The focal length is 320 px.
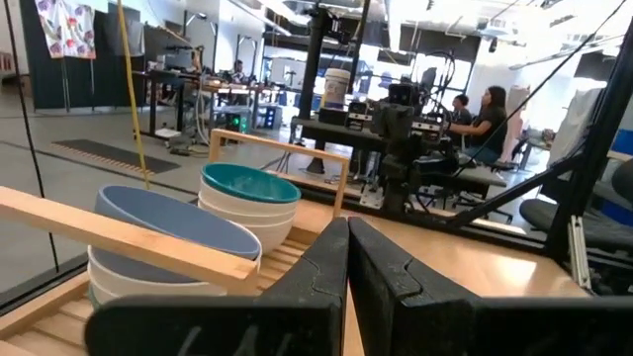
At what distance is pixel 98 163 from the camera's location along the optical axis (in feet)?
9.932

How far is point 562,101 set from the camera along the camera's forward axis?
4.161 metres

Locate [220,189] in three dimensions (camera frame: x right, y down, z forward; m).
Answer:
(-0.130, 0.011, 0.420)

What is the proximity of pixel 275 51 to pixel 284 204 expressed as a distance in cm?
482.8

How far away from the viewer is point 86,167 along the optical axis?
9.485 feet

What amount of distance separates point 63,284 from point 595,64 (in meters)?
5.468

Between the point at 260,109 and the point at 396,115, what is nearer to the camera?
the point at 396,115

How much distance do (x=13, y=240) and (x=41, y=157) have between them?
157.8 centimetres

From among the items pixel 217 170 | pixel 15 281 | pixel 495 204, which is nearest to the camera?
pixel 217 170

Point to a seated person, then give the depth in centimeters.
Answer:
(490, 109), 329.3 centimeters

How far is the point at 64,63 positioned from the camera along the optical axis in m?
4.786

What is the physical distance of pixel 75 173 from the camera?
2.723m

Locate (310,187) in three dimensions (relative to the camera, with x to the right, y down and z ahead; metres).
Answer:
(-0.024, 0.016, 0.845)

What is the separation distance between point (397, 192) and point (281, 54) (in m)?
4.543

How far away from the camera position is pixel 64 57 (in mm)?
4786

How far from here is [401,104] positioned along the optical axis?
24.50 inches

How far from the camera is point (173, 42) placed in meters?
4.184

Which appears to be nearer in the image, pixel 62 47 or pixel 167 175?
pixel 167 175
